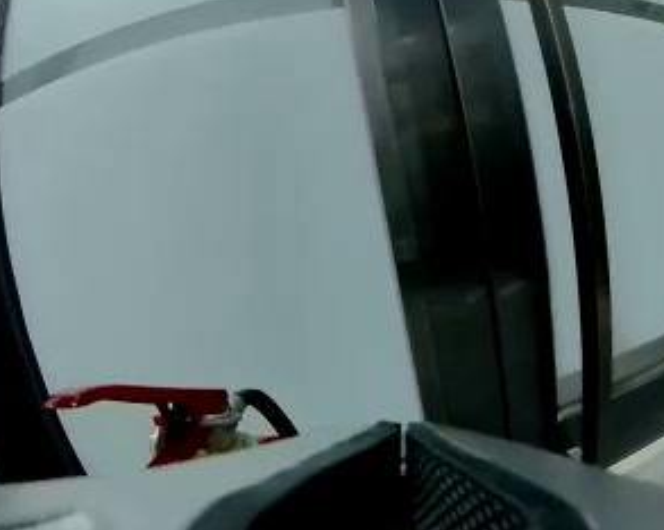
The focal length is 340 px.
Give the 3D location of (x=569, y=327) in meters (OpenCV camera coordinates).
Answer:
(0.361, 0.100, 0.441)

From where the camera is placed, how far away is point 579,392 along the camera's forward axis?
45.3 cm

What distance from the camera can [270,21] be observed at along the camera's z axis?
16.31 inches

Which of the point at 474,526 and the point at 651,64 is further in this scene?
the point at 651,64

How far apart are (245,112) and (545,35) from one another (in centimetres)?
40.2

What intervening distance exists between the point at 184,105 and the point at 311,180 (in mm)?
203

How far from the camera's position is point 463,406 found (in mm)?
455

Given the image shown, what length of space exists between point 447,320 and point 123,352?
46.3 centimetres

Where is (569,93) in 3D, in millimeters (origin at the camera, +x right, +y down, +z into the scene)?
(279, -211, 321)

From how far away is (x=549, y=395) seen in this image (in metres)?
0.451

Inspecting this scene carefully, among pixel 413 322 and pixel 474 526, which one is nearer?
pixel 474 526

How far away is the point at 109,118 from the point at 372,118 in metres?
0.373

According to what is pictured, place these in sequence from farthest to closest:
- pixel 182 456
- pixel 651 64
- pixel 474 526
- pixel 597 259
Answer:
pixel 651 64 → pixel 597 259 → pixel 182 456 → pixel 474 526

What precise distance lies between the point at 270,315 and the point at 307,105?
0.279m

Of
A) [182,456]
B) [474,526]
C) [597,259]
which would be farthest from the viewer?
[597,259]

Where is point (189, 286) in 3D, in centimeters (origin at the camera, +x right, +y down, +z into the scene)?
(-19.2, 2.9, 45.7)

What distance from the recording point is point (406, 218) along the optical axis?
14.42 inches

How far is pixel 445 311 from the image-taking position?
1.437 feet

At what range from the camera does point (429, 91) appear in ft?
1.332

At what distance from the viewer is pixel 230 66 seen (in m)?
0.424

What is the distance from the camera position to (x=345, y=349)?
17.99 inches

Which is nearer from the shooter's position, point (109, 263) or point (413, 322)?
point (413, 322)

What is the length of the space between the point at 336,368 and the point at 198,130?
0.366 metres
